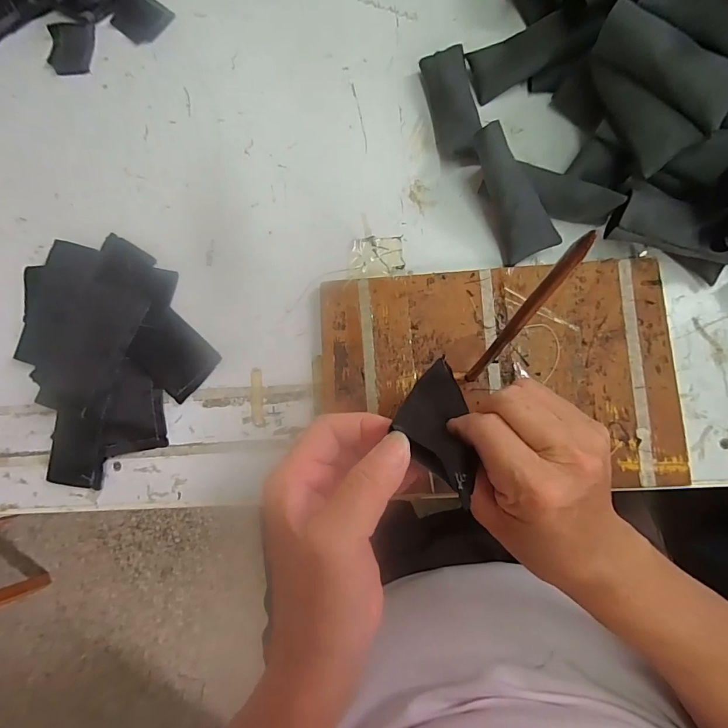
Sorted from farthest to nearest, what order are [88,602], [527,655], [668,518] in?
[88,602], [668,518], [527,655]

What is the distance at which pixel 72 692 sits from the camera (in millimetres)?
1108

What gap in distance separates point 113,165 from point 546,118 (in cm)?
41.2

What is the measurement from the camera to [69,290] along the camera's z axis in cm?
37.8

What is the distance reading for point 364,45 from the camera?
396 mm

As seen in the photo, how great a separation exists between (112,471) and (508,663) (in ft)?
1.107

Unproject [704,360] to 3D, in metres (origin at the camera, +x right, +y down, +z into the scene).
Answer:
(0.267, -0.003, 0.323)

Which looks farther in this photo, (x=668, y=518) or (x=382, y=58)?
(x=668, y=518)

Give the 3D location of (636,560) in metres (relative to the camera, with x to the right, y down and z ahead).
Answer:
(0.139, 0.100, 0.210)

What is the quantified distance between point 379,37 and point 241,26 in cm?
14.1

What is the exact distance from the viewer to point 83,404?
1.161 ft

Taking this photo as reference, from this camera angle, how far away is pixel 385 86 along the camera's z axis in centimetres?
38.9

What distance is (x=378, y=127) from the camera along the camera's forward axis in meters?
0.383

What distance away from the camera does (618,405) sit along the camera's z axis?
0.315 m

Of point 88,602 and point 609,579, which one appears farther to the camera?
point 88,602

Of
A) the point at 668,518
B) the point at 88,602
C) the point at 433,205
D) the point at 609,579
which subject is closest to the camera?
the point at 609,579

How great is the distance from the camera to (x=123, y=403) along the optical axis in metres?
0.356

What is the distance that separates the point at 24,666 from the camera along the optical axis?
3.675ft

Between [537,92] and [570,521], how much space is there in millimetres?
369

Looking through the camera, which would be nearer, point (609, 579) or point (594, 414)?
point (609, 579)

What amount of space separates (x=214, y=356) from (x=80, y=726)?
4.579 feet

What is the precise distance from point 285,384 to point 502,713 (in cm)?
26.1

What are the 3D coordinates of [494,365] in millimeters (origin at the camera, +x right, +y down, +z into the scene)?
(104, 1, 329)
